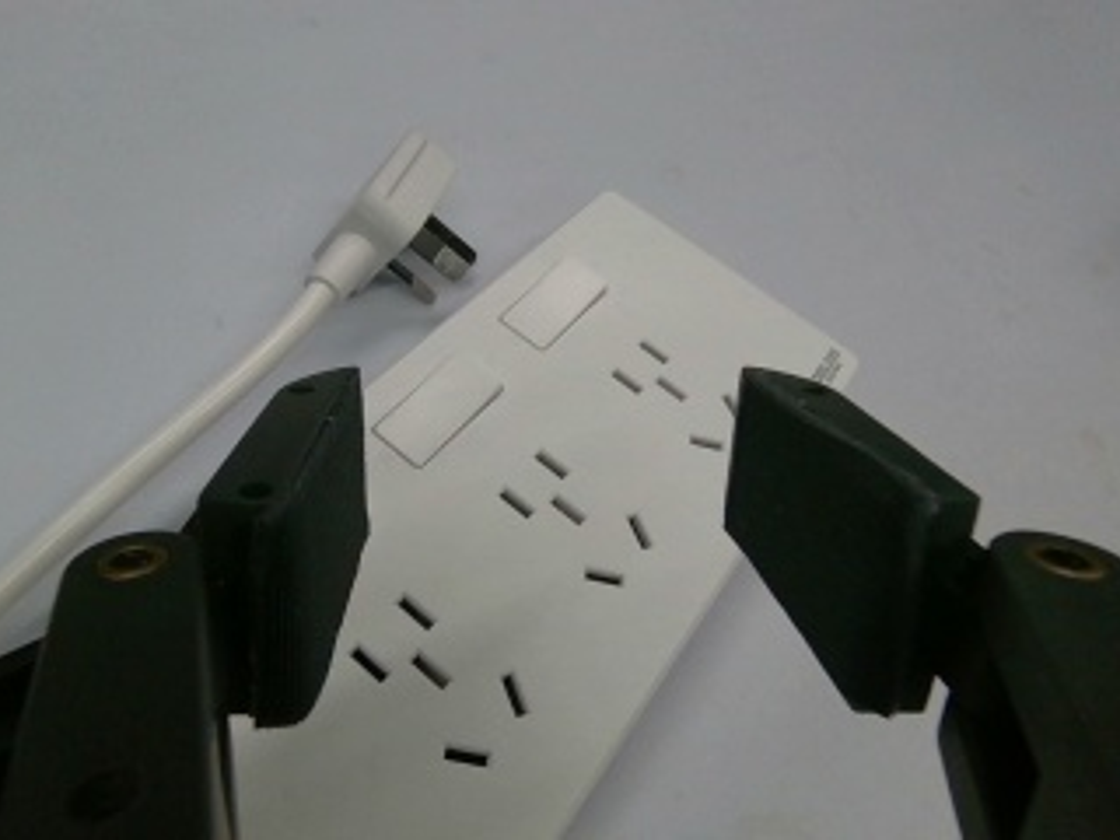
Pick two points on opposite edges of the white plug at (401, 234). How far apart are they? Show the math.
Actual span ~ 3.5 cm
Edge pixels: (354, 200), (461, 278)
Span in pixels = sqrt((461 - 354)**2 + (278 - 200)**2) = 132 px
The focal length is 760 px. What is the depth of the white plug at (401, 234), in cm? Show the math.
Distance from the camera = focal length * actual span / span in pixels = 760 * 3.5 / 132 = 20.2 cm
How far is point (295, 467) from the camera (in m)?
0.080
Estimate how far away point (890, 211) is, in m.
0.278
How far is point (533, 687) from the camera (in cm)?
14.0
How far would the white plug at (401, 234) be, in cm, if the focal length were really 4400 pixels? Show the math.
Distance from the camera = focal length * actual span / span in pixels = 4400 * 3.5 / 132 = 116.7 cm
